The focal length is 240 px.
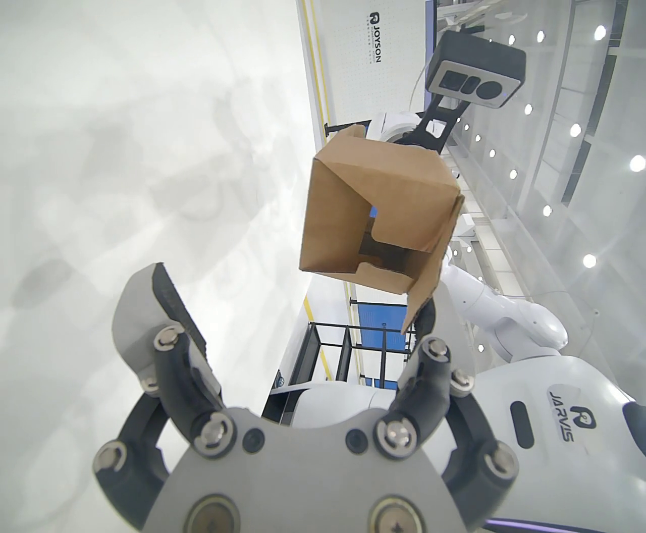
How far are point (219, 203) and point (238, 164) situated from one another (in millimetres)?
68

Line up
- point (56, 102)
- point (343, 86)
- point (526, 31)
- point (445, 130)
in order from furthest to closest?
point (526, 31) → point (343, 86) → point (445, 130) → point (56, 102)

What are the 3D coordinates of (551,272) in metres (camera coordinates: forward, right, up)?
(3.880, 4.148, -0.034)

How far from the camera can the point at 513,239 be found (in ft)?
15.509

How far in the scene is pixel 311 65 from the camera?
90.95 inches

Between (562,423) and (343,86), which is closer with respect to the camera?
(562,423)

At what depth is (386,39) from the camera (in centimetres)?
214.3

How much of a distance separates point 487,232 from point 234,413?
21.790ft

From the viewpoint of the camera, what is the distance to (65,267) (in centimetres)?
13.9

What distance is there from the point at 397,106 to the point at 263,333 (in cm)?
300.5

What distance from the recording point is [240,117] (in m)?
0.307

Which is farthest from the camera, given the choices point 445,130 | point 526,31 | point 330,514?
point 526,31

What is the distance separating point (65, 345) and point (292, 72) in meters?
0.545

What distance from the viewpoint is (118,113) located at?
0.164 meters

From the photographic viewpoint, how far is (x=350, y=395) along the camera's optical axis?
0.546 meters

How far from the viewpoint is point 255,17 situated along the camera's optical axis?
0.320 meters

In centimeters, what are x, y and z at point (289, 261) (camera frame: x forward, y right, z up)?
(49.4, -3.8, 1.9)

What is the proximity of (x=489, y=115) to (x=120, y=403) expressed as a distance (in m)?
7.391

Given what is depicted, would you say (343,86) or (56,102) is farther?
(343,86)

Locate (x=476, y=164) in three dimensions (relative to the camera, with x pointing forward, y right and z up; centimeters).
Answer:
(576.8, 413.4, 261.3)

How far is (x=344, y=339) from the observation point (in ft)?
6.837

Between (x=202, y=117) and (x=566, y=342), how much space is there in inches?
29.24

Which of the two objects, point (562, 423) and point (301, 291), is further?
point (301, 291)
